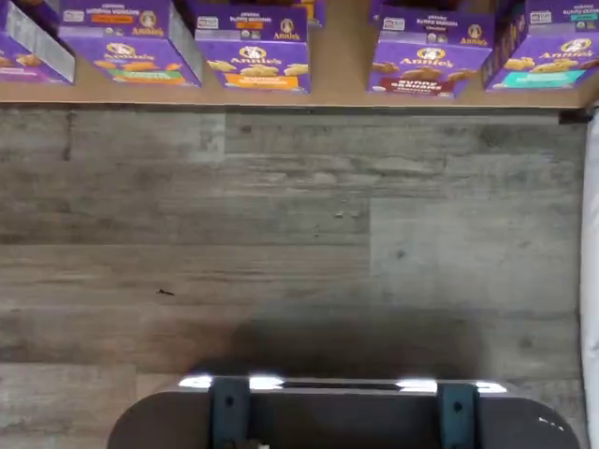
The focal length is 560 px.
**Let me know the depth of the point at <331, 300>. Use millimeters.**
Roughly 934 mm

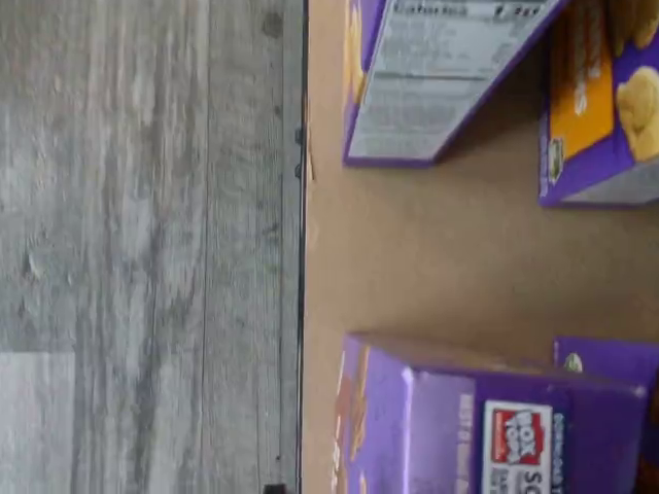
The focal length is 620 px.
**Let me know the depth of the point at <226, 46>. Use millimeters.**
Roughly 399 mm

